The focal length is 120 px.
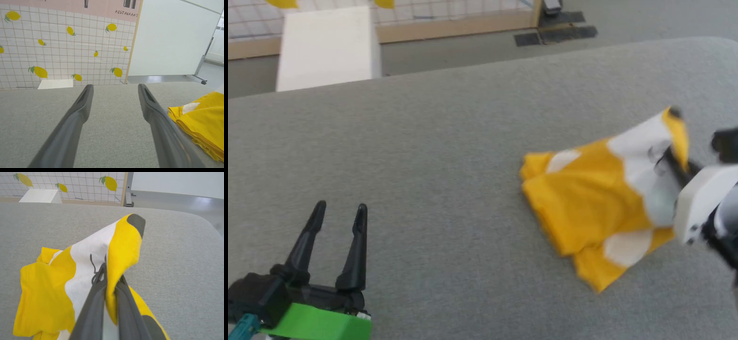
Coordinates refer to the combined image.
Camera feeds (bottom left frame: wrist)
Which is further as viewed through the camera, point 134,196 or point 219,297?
point 134,196

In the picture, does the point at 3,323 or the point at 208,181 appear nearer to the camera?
the point at 3,323

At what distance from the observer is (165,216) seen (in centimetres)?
36.8

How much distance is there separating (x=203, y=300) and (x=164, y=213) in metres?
0.26

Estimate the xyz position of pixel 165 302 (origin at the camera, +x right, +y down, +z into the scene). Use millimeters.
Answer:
(102, 87, 225)

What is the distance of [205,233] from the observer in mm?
343

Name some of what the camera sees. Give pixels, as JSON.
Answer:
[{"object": "garment", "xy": [45, 293]}]

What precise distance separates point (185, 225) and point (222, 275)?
16.3 cm

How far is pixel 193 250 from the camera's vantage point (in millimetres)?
299

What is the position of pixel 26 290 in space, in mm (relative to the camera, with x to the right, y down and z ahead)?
(-144, 58, 187)

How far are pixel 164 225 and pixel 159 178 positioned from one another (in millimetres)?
769

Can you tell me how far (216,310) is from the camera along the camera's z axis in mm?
227

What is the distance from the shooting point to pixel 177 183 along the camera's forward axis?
910 mm

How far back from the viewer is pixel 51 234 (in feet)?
0.94

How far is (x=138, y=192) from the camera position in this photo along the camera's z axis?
100.2cm

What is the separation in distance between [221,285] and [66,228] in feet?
1.27

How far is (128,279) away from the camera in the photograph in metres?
0.24
